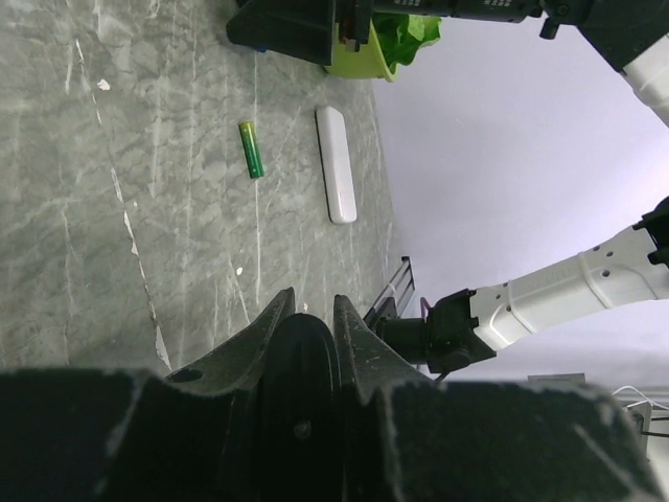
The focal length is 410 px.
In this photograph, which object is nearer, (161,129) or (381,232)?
(161,129)

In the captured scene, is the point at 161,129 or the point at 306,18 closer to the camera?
the point at 161,129

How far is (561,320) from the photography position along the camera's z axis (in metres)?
0.439

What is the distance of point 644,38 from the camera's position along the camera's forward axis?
250mm

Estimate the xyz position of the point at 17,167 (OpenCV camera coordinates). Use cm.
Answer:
(-12.8, -3.5, 16.4)

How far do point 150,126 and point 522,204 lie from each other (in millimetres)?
664

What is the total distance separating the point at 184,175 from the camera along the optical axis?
0.837 feet

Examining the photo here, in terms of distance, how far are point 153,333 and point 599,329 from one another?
31.88 inches

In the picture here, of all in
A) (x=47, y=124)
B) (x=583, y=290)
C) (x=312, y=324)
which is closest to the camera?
(x=312, y=324)

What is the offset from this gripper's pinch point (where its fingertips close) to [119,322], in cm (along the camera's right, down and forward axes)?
(-9.9, 1.6, 5.1)

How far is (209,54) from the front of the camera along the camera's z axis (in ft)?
0.958

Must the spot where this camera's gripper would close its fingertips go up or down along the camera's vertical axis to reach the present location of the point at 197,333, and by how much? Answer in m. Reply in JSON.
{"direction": "down", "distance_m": 0.031}

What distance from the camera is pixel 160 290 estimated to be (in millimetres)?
227

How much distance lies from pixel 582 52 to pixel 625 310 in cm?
45.0

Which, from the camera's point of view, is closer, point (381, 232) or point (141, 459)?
point (141, 459)

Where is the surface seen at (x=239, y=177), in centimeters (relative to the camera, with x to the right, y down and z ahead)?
(-7.1, -5.8, 31.1)

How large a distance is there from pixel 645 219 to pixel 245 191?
381 millimetres

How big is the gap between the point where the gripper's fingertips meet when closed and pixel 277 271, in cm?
20.3

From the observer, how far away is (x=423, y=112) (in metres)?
0.739

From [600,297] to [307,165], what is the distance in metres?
0.326

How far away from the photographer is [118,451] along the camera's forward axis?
30mm

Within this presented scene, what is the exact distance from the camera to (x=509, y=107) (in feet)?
2.266

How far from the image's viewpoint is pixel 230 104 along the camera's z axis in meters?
0.310

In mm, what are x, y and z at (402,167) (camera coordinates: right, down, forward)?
(133, -163, 779)

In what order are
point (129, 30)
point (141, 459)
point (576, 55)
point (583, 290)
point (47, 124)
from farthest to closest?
point (576, 55), point (583, 290), point (129, 30), point (47, 124), point (141, 459)

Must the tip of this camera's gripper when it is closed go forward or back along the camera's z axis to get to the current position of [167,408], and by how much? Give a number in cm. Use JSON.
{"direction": "back", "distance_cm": 11.6}

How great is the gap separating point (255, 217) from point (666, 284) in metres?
0.375
